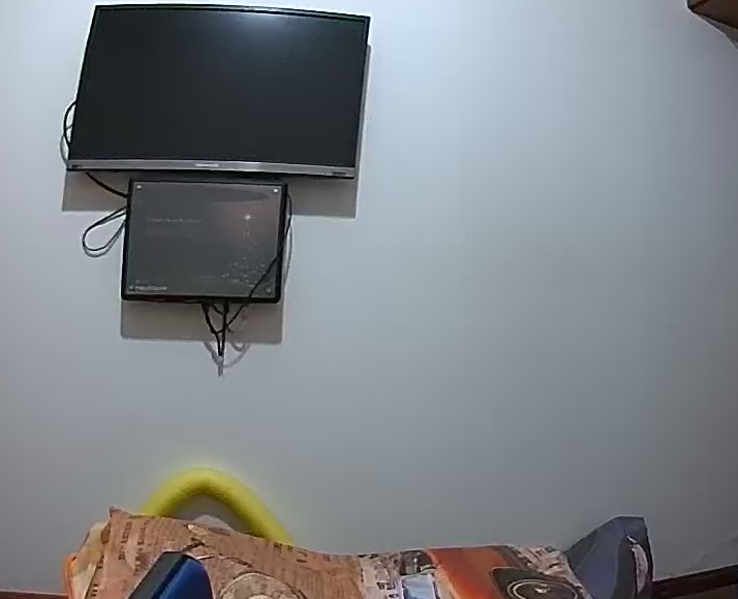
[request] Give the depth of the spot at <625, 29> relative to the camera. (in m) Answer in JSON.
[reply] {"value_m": 1.77}
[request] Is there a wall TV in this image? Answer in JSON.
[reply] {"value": true}
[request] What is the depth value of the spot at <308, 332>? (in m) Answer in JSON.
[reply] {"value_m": 1.61}
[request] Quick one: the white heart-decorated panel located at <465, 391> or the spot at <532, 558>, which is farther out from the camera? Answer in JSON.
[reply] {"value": null}
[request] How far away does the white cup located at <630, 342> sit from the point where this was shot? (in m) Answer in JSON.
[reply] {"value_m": null}
